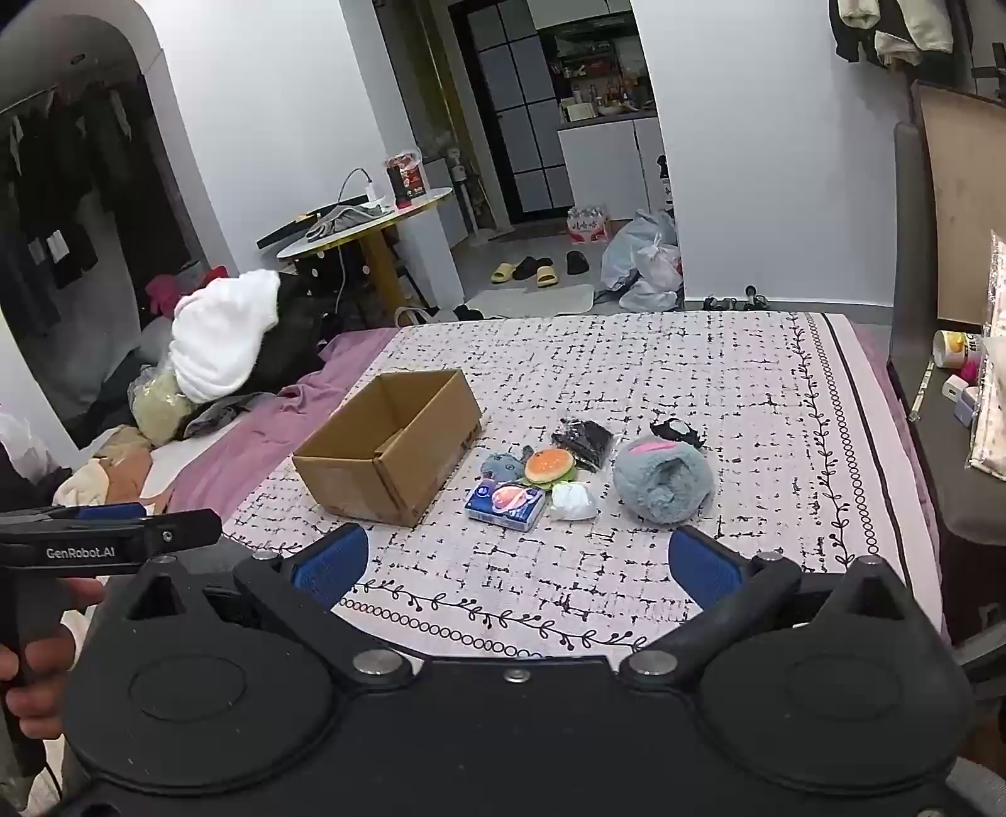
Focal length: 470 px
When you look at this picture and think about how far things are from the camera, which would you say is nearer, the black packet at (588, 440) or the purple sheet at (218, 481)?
black packet
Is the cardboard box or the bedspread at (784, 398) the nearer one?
cardboard box
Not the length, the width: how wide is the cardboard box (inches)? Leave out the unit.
9.3
